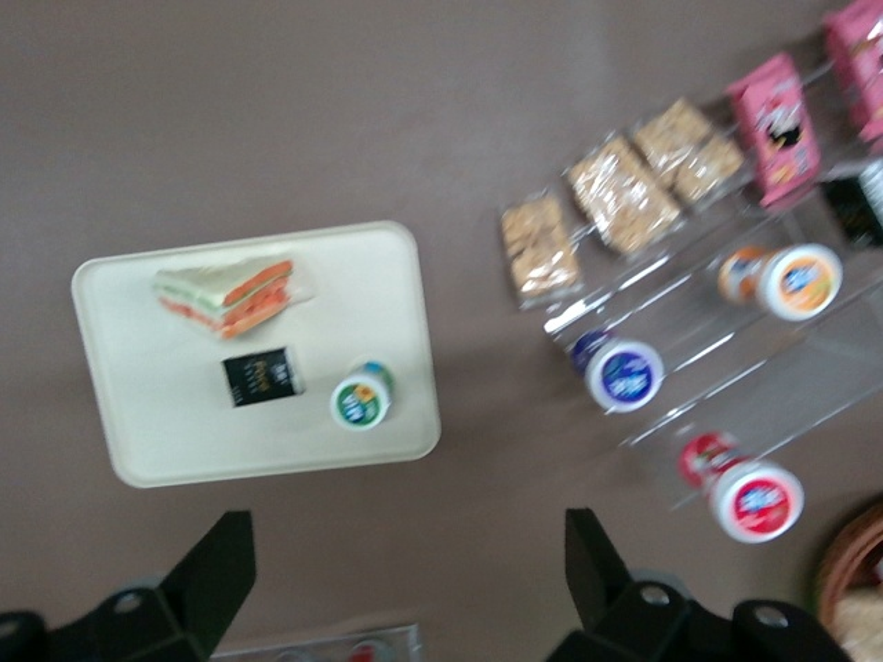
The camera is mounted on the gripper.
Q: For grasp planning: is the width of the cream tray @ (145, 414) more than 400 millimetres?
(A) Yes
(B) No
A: (B) No
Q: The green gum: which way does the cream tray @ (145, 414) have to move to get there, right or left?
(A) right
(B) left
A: (A) right
